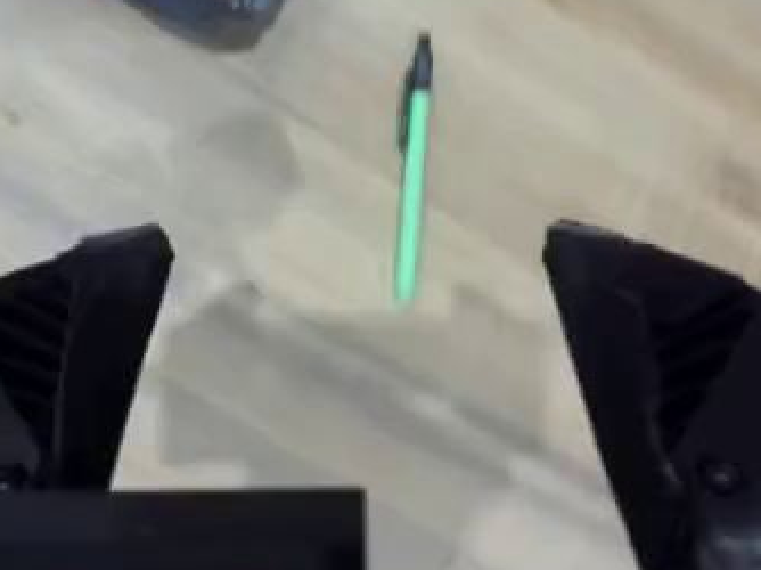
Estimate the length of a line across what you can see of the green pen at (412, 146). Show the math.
Physical size: about 14.2 cm
Edges: (403, 304), (419, 38)
Size in pixels = sqrt((419 - 403)^2 + (304 - 38)^2) = 266 px
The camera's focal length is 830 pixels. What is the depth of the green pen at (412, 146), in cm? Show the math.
Distance = focal length * physical size / size in pixels = 830 * 14.2 / 266 = 44.3 cm
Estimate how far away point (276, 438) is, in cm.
41.8
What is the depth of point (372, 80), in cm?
44.7
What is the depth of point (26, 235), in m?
0.41
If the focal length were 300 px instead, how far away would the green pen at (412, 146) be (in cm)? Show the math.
Distance = focal length * physical size / size in pixels = 300 * 14.2 / 266 = 16.0 cm
